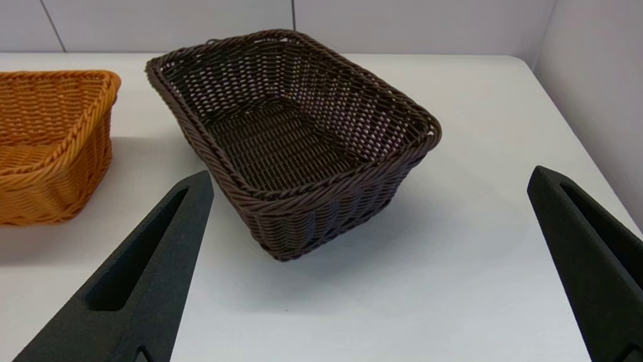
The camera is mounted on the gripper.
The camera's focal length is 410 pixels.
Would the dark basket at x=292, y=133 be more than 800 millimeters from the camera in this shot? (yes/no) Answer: No
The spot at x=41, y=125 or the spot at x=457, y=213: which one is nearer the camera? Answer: spot at x=457, y=213
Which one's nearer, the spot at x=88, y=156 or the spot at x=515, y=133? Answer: spot at x=88, y=156
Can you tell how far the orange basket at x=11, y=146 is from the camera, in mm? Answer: 521
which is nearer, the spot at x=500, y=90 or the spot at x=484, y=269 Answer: spot at x=484, y=269
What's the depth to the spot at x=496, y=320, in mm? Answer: 322
